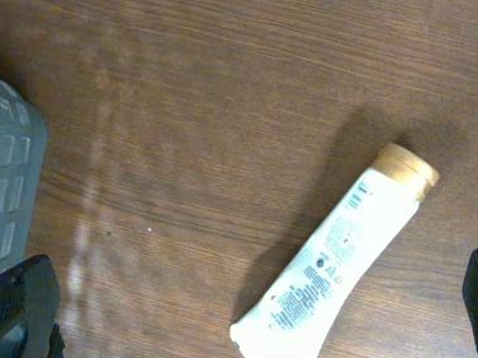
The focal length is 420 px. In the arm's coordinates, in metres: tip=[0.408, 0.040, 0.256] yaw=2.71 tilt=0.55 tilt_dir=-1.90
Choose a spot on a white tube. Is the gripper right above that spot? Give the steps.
White tube: at (281, 331)
Going straight down, the gripper lands at: (280, 198)
Error right in the picture ≈ 0.001 m
Error up in the picture ≈ -0.098 m
Picture right, in the arm's axes = (cos(yaw), sin(yaw)) = (cos(2.71), sin(2.71)) = (-0.908, 0.418)
Picture up, in the arm's axes = (-sin(yaw), cos(yaw)) = (-0.418, -0.908)
Move = error right · picture right + error up · picture up = 0.001 · (-0.908, 0.418) + (-0.098) · (-0.418, -0.908) = (0.040, 0.089) m
Target = tip + move = (0.408, 0.040) + (0.040, 0.089) = (0.448, 0.129) m
Length of the move = √(0.040² + 0.089²) = 0.098 m
Lined up (within 0.02 m)? 0.098 ≥ 0.02, so no
